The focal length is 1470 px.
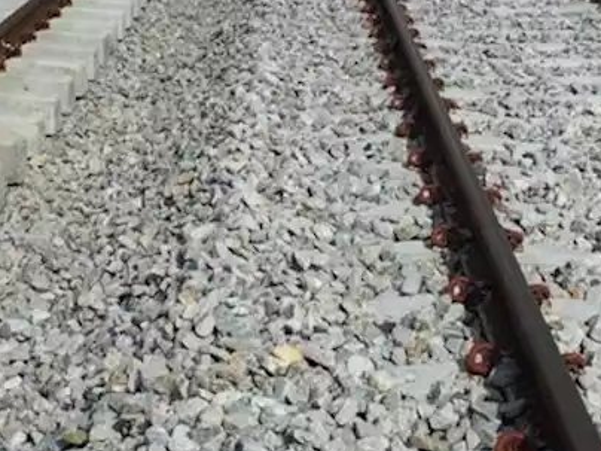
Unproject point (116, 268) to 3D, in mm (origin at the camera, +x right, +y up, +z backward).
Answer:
(-766, -179, -6100)

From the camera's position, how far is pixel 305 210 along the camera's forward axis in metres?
6.51

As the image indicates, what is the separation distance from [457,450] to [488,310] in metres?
0.99

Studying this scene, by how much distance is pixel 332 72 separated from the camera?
9.42 m

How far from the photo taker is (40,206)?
23.1ft

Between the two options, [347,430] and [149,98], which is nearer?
[347,430]

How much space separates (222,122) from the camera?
792cm

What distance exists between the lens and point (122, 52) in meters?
10.7

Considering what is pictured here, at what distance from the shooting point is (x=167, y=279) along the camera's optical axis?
5.72 meters

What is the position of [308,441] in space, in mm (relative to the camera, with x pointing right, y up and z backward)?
(23, -626, -4283)

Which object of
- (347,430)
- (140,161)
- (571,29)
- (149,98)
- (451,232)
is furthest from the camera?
(571,29)

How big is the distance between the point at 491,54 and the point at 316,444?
6.21 meters

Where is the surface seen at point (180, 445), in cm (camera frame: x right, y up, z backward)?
(-35, -65, -432)

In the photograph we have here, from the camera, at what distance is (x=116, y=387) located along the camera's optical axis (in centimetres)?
487

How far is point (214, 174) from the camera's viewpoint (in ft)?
22.6

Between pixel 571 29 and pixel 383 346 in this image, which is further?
pixel 571 29

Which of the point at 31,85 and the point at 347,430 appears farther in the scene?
the point at 31,85

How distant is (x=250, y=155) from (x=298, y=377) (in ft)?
8.48

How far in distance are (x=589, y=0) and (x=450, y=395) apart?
8.65m

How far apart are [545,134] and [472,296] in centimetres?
271

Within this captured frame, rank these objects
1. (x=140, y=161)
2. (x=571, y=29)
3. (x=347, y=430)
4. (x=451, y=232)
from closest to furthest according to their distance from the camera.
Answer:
(x=347, y=430), (x=451, y=232), (x=140, y=161), (x=571, y=29)

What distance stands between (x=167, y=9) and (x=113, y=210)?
19.3ft

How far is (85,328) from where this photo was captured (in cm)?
553
